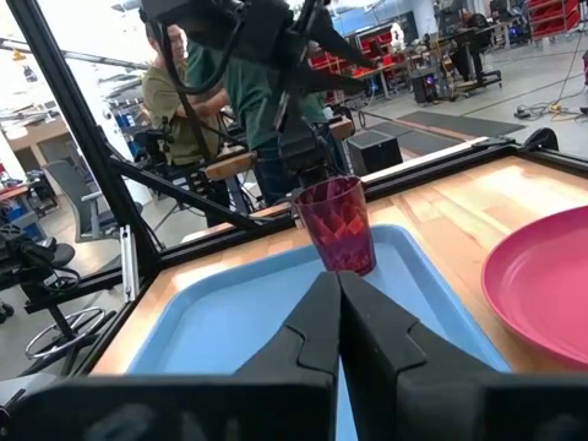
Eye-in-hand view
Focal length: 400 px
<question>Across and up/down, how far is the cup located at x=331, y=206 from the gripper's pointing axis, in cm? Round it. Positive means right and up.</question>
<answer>[2, -9]</answer>
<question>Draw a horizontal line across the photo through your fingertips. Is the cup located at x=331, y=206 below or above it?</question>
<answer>above</answer>
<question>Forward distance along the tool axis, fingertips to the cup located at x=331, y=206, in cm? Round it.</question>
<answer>32</answer>
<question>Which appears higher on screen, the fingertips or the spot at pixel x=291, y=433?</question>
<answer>the fingertips</answer>
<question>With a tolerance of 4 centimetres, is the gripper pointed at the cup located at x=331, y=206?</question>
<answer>no</answer>
